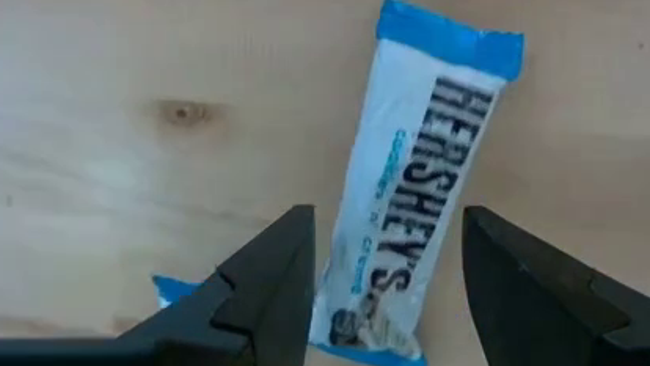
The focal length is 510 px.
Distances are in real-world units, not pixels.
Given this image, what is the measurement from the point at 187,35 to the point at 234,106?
24mm

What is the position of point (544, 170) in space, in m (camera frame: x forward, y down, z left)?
(0.120, -0.003, -0.053)

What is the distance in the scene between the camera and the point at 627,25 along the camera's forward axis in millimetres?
110

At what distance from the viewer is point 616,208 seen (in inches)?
4.59

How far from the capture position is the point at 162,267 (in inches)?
6.03

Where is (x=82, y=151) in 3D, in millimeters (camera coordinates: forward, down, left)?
(156, -10, 72)

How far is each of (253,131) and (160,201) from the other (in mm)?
36

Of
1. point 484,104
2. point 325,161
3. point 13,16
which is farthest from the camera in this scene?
point 13,16

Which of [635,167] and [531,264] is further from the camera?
[635,167]

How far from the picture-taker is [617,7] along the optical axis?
0.110 m

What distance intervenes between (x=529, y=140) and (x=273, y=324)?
8.2 cm

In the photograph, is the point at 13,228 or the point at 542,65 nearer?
the point at 542,65

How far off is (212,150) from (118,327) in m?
0.063

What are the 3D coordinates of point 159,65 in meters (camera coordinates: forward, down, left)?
(0.145, -0.033, 0.046)

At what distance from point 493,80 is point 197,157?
82 mm

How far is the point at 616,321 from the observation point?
6.2 centimetres

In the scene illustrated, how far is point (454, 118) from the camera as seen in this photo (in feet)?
0.369

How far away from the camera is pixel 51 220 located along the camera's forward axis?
162 mm

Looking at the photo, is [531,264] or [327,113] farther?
[327,113]

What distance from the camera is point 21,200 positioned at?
164 millimetres

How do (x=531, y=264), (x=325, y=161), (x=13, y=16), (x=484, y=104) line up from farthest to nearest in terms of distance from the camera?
(x=13, y=16), (x=325, y=161), (x=484, y=104), (x=531, y=264)

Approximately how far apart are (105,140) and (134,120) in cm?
1.1

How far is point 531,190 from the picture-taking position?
0.121 m
